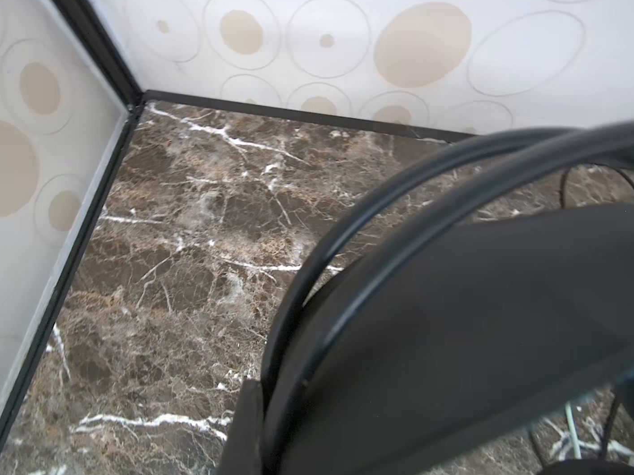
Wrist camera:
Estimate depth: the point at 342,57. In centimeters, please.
40 centimeters or so.
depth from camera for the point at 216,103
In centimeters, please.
Somewhere near 46 centimeters.
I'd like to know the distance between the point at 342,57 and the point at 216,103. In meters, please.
Around 0.21 meters.
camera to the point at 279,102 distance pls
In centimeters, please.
About 47 centimeters from the camera.
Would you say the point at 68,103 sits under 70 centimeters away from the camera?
Yes
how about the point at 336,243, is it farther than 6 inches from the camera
No
